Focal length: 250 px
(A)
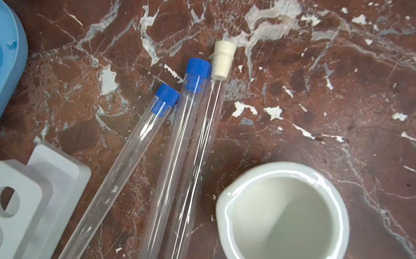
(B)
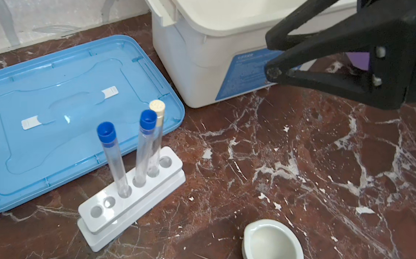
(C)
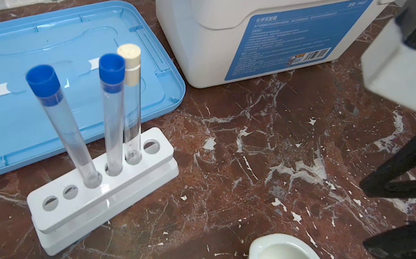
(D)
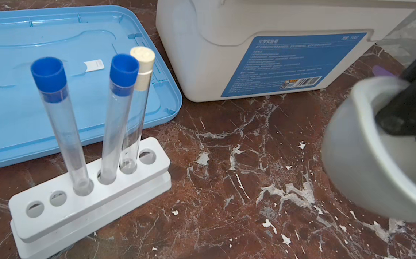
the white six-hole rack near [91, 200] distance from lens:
19.4 cm
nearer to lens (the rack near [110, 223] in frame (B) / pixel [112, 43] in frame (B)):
the rack near [110, 223] in frame (B)
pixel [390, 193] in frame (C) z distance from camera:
20.6 cm
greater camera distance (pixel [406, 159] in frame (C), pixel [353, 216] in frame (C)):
pixel [353, 216] in frame (C)
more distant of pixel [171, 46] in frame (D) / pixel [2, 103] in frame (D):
pixel [171, 46] in frame (D)
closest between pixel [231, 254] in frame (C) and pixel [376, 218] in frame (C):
pixel [231, 254] in frame (C)
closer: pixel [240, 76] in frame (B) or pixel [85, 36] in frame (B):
pixel [240, 76] in frame (B)
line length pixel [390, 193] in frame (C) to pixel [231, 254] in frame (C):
14.1 cm
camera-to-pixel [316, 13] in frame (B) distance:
18.9 cm
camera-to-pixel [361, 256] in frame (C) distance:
29.2 cm
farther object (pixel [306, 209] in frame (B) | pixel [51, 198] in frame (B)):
pixel [306, 209] in frame (B)
